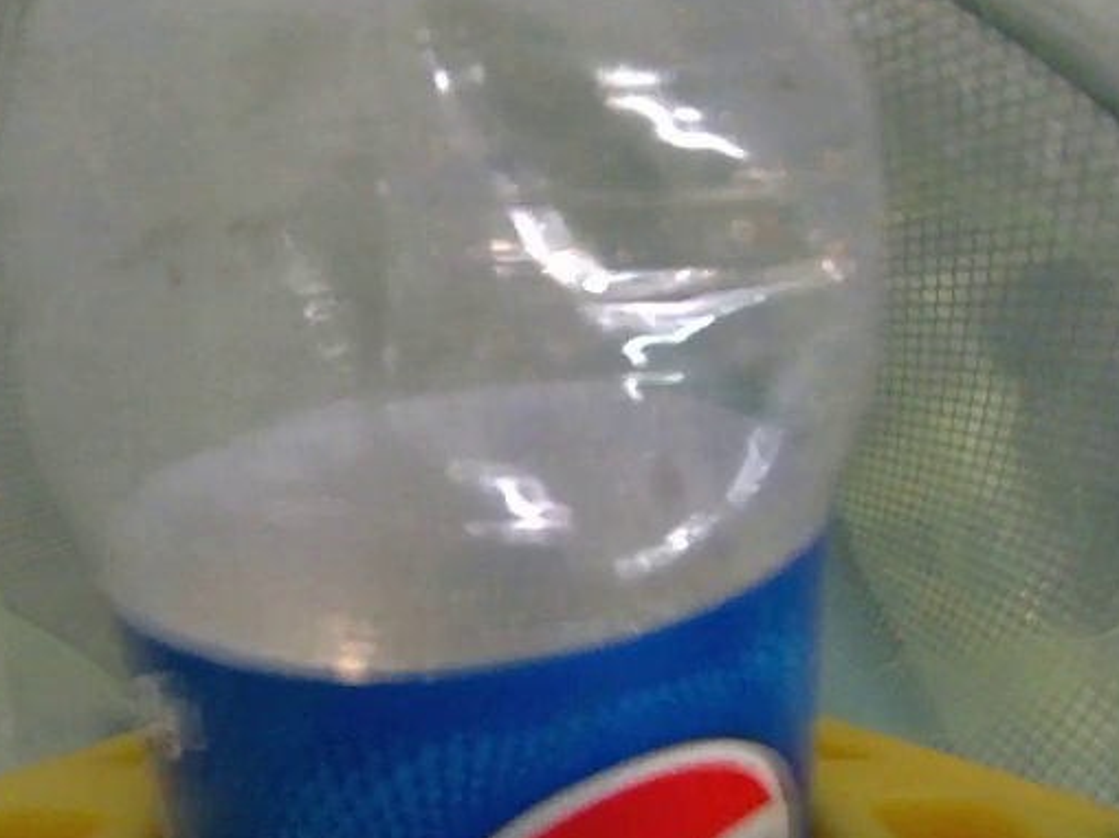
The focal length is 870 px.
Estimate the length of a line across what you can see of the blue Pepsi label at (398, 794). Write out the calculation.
Actual size ≈ 4.6 cm
Edge pixels: (170, 821), (808, 748)
Apparent size = √((808 − 170)² + (821 − 748)²) = 642 px
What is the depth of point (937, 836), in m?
0.07
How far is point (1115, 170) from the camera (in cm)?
12.4
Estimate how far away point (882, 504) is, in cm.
20.3
